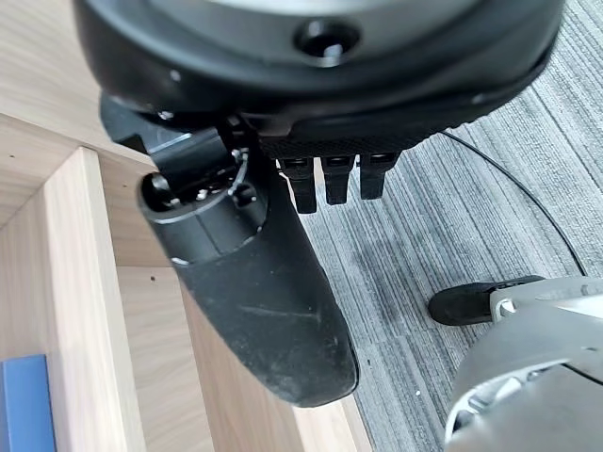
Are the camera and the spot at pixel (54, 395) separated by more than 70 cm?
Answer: no
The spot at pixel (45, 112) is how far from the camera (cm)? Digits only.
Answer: 25.0
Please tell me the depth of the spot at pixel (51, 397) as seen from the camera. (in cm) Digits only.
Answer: 28.9
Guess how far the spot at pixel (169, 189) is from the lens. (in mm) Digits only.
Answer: 65
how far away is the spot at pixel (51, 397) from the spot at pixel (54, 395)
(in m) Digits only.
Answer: 0.007
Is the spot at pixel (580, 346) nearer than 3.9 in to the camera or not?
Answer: no
